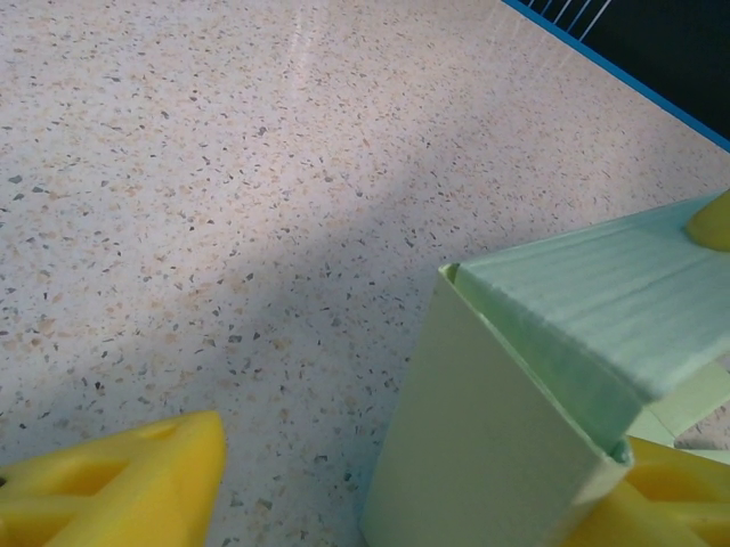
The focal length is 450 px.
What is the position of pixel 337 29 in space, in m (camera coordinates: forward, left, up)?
(0.322, 0.020, 0.178)

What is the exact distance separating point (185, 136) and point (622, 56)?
51.2cm

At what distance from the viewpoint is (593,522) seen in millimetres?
65

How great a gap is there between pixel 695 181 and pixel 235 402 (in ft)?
1.365

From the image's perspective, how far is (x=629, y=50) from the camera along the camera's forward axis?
0.496m

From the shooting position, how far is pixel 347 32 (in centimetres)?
32.4

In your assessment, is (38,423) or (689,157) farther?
(689,157)

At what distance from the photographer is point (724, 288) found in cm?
8.0

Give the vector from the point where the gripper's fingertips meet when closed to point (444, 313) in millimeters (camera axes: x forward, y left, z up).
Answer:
(-11, -13, 27)

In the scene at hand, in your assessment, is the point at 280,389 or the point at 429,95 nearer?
the point at 280,389

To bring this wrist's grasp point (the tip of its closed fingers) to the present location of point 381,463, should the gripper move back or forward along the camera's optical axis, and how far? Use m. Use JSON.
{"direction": "forward", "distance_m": 0.025}

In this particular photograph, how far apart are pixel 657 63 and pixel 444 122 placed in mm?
357

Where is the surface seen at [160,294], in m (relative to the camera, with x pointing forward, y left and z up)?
(0.162, 0.075, -0.008)

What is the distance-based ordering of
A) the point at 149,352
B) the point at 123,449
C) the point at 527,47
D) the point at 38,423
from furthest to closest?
the point at 527,47, the point at 149,352, the point at 38,423, the point at 123,449

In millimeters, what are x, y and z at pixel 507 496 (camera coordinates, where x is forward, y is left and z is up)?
(75, -24, -38)

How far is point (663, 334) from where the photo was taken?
67 mm

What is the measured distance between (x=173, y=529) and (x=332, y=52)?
0.978 ft

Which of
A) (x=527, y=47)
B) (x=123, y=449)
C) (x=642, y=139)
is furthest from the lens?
(x=527, y=47)

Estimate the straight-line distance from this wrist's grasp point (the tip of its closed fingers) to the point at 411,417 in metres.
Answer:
0.011

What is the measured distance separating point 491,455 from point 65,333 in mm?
138

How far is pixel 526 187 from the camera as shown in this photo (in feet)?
0.932

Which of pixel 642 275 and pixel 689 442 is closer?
pixel 642 275

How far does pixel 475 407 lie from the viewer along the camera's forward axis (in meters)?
0.078

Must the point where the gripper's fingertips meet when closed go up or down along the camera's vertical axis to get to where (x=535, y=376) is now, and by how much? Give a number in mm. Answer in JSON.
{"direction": "up", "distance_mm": 18}

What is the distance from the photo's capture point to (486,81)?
354mm

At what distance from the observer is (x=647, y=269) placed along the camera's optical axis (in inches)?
3.35
